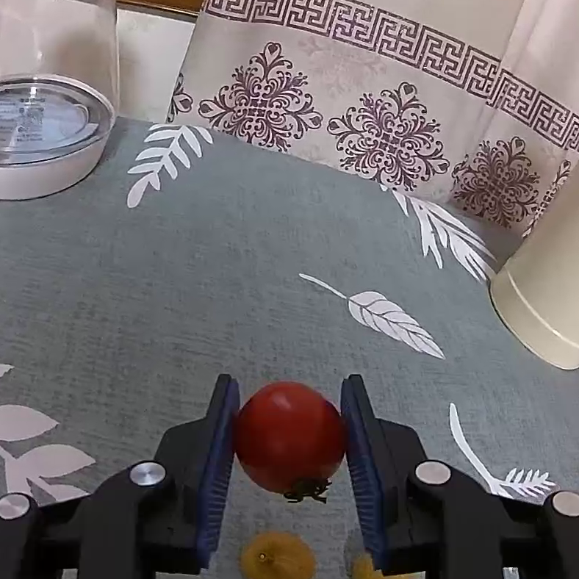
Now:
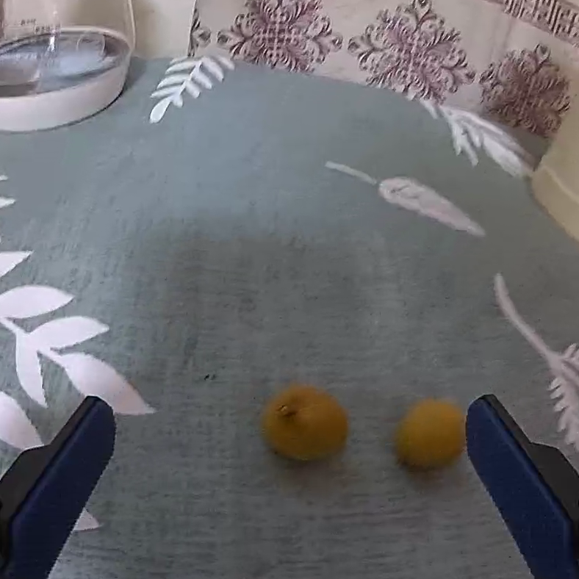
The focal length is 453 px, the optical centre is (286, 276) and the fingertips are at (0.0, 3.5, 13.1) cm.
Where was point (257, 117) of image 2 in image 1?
[235, 212]
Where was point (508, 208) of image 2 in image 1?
[468, 321]
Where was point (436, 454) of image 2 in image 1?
out of view
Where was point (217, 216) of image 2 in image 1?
[197, 339]
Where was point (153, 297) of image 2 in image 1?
[136, 431]
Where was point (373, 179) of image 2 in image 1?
[345, 294]
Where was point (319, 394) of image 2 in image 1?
[292, 542]
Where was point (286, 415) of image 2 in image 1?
[264, 562]
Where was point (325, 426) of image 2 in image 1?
[298, 573]
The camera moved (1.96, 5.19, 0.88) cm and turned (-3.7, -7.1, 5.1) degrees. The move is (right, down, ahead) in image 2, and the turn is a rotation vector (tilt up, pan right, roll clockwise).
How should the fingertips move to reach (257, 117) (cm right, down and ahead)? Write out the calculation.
Same point in image 1: (235, 212)
Lens distortion: too large to triangulate
Depth ≈ 33.2 cm
Right of the camera ≈ -2.2 cm
Down from the camera ≈ -12.2 cm
From the fingertips = (right, down, depth) − fingertips = (-2.2, -12.2, 33.2) − (0.0, 3.5, 13.1) = (-2.2, -15.7, 20.1) cm
Would the fingertips close on that exact spot? no
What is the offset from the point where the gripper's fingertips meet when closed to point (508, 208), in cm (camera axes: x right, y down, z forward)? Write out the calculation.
Same point in image 1: (468, 321)
Lens distortion: too large to triangulate
Depth ≈ 31.5 cm
Right of the camera ≈ 17.0 cm
Down from the camera ≈ -5.2 cm
From the fingertips = (right, down, depth) − fingertips = (17.0, -5.2, 31.5) − (0.0, 3.5, 13.1) = (17.0, -8.7, 18.4) cm
Would the fingertips close on that exact spot? no
